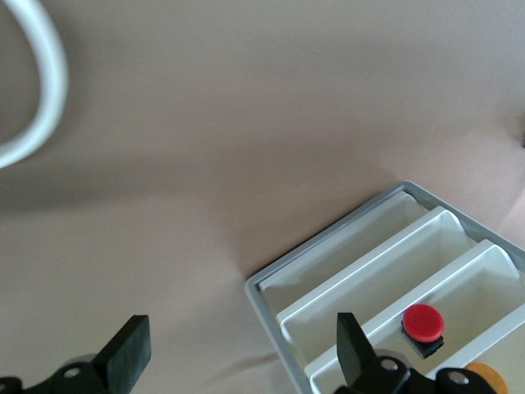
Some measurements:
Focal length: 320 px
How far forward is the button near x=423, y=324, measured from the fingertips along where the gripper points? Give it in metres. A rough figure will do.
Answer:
Around 0.15 metres to go.
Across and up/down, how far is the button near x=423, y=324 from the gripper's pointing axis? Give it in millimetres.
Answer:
It's 171 millimetres right and 77 millimetres down.
